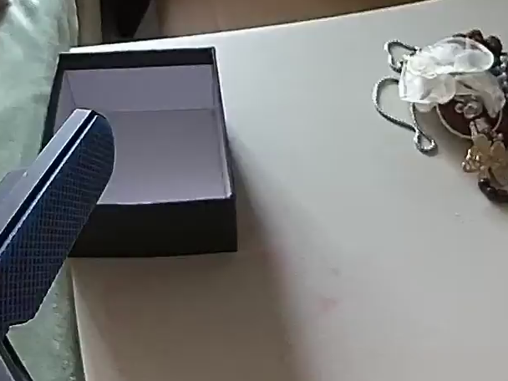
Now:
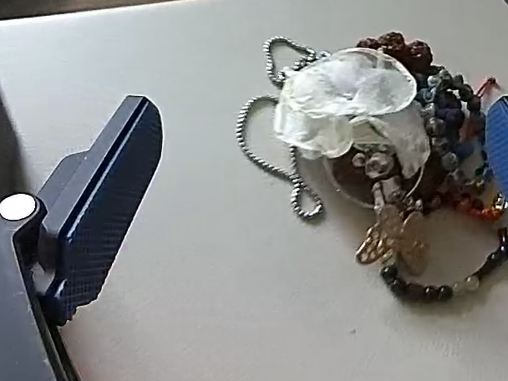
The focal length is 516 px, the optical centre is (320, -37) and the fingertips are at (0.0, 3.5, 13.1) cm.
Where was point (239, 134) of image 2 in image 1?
[375, 101]
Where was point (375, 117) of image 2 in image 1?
[468, 74]
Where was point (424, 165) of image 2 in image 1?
[502, 109]
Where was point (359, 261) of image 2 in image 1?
[464, 171]
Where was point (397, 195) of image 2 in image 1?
[486, 129]
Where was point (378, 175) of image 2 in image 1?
[472, 116]
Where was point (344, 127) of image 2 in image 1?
[449, 82]
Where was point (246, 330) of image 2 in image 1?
[391, 222]
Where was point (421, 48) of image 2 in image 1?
[494, 40]
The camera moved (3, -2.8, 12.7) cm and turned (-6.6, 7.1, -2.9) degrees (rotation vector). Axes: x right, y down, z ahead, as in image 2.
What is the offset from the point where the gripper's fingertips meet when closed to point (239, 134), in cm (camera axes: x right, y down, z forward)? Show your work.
Match in image 1: (375, 101)
Lens distortion: small
Without the rotation = (375, 101) rotated by (6.6, -7.1, 2.9) degrees = (305, 39)
Disparity in y = 39 - 134 = -95 px
Pixels from centre = 39 - (-37) = 76 px
Depth = (focal length · move down - pixels from centre · move ahead) / disparity = (516 · (-2.8) - 76 · 12.7) / (-95) = (-1444.8 - 965.2) / (-95) = -2410 / (-95) = 25.4 cm
Right of the camera ≈ -4.2 cm
Down from the camera ≈ 8.8 cm
From the fingertips = (right, down, depth) - fingertips = (-4.2, 8.8, 25.4) - (0.0, 3.5, 13.1) = (-4.2, 5.3, 12.3) cm
Would closing now pinch that exact spot? no
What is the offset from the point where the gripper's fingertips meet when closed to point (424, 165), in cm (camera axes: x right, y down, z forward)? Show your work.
Match in image 1: (502, 109)
Lens distortion: large, but it has little effect on this depth
Without the rotation = (502, 109) rotated by (6.6, -7.1, 2.9) degrees = (423, 50)
Disparity in y = 50 - 165 = -115 px
Pixels from centre = 50 - (-37) = 87 px
Depth = (focal length · move down - pixels from centre · move ahead) / disparity = (516 · (-2.8) - 87 · 12.7) / (-115) = (-1444.8 - 1104.9) / (-115) = -2549.7 / (-115) = 22.2 cm
Right of the camera ≈ 4.8 cm
Down from the camera ≈ 9.3 cm
From the fingertips = (right, down, depth) - fingertips = (4.8, 9.3, 22.2) - (0.0, 3.5, 13.1) = (4.8, 5.8, 9.1) cm
Would closing now pinch that exact spot? no
